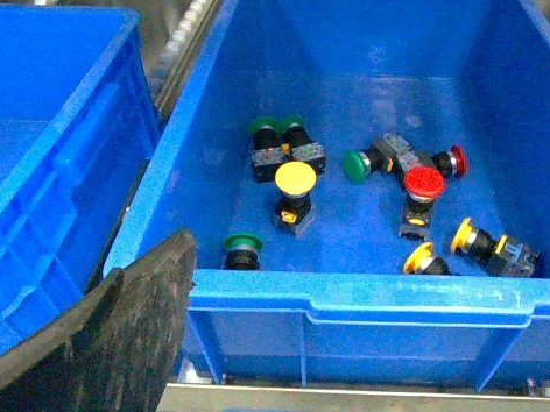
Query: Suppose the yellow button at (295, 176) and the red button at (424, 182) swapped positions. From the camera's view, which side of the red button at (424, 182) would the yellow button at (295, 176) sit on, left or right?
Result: Right
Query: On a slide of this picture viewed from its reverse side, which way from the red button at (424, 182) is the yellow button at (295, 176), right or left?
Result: Right
